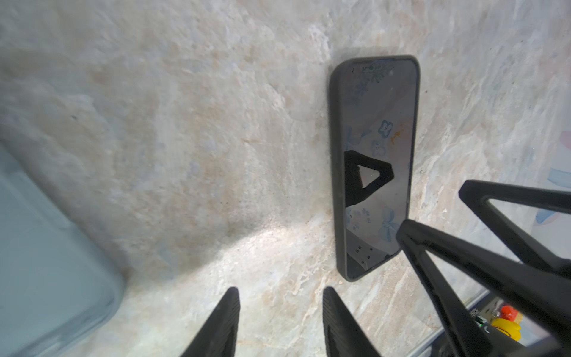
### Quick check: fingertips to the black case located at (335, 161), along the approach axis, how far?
That'd be 6.2 centimetres.

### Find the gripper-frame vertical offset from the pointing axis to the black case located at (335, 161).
Move 4.1 centimetres up.

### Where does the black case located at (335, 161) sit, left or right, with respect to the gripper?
Right, judging by the image.

